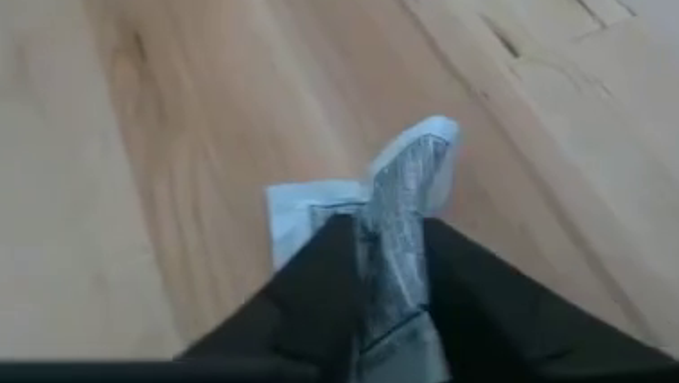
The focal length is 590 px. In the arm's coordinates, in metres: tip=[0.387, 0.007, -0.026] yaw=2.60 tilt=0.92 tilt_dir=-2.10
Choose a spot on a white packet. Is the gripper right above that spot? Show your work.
White packet: pixel (374, 238)
Going straight down, the gripper lands at: (388, 239)
Offset right in the picture ≈ -0.003 m
Offset up in the picture ≈ -0.005 m
Picture right, in the arm's axes = (cos(yaw), sin(yaw)) = (cos(2.60), sin(2.60)) = (-0.857, 0.516)
Picture up, in the arm's axes = (-sin(yaw), cos(yaw)) = (-0.516, -0.857)
Move = offset right · picture right + offset up · picture up = -0.003 · (-0.857, 0.516) + (-0.005) · (-0.516, -0.857) = (0.005, 0.003) m
New position = tip + move = (0.387, 0.007) + (0.005, 0.003) = (0.392, 0.010) m
Distance to move = √(0.005² + 0.003²) = 0.006 m
Lined up (within 0.02 m)? 0.006 < 0.02, so yes
